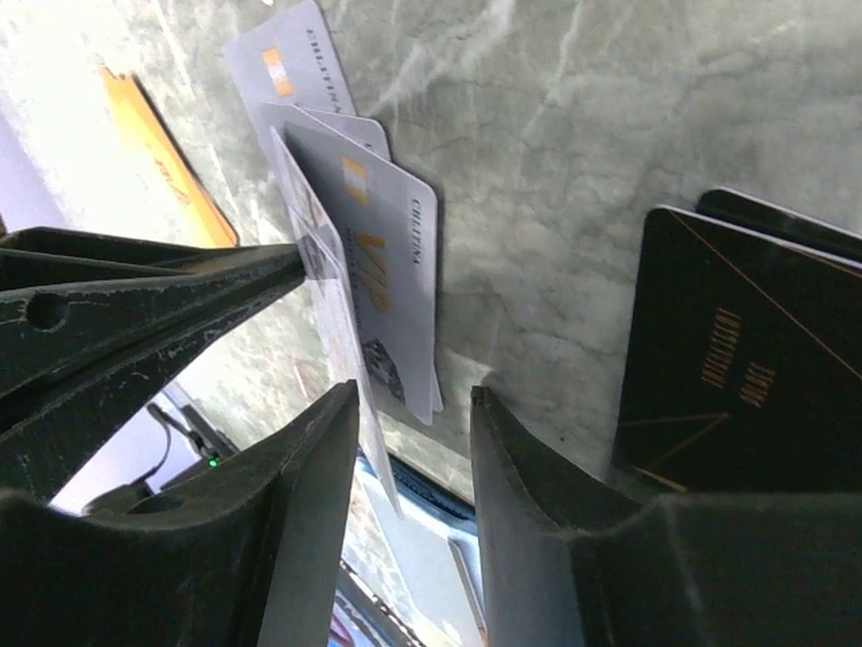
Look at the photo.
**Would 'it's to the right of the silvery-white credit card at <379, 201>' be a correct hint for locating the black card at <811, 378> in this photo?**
yes

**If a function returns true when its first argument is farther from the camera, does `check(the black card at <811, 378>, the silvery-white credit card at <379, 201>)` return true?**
no

